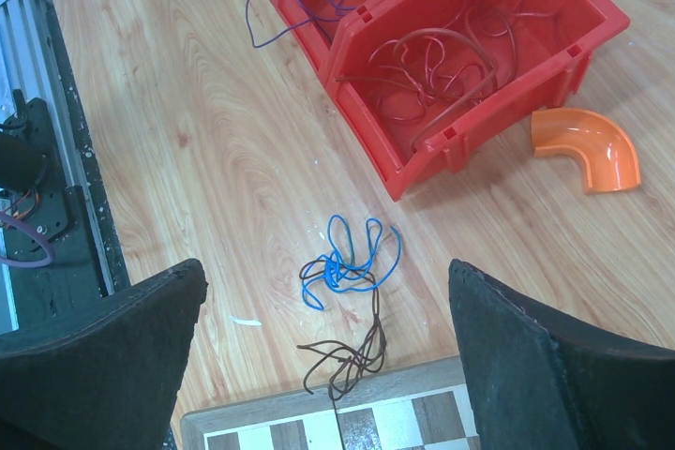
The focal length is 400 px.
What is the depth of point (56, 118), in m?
0.512
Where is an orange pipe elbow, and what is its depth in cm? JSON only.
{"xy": [572, 131], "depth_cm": 29.7}
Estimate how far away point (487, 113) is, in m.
0.256
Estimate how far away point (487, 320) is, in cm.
10.6
